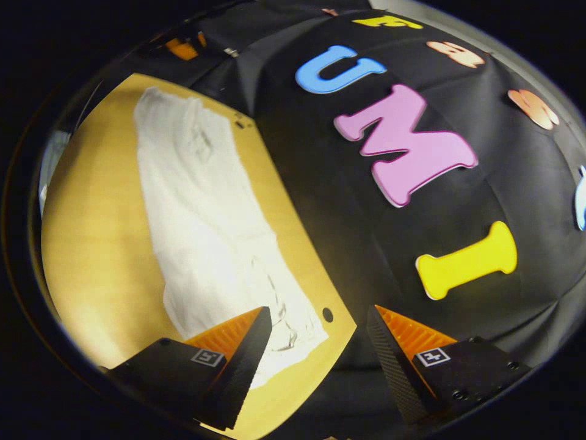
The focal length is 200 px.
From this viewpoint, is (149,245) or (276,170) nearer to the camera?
(149,245)

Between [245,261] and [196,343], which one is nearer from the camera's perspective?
[196,343]

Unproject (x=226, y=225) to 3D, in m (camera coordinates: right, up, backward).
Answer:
(-0.140, -0.013, -0.395)

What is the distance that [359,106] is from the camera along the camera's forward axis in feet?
1.568

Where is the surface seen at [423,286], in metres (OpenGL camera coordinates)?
(0.360, -0.212, -0.429)

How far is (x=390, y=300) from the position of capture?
49.2 cm

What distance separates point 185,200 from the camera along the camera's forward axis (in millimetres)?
332

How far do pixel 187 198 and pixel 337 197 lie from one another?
40.6 centimetres

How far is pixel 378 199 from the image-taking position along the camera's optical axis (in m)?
0.489

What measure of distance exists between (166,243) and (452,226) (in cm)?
62.1

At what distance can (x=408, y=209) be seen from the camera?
444mm

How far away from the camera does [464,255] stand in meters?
0.357

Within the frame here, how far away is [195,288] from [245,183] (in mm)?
344

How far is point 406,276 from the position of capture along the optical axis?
0.461m

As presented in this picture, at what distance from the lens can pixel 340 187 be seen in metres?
0.552

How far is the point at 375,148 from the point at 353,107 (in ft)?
0.581

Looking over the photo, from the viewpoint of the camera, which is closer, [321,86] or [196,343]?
[196,343]
